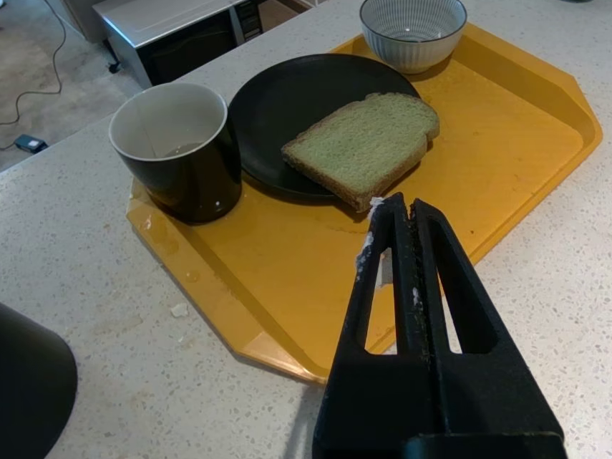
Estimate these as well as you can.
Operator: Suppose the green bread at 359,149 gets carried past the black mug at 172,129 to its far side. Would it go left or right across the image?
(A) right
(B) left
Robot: (B) left
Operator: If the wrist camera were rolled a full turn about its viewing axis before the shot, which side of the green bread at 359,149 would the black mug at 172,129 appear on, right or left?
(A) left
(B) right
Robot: (A) left
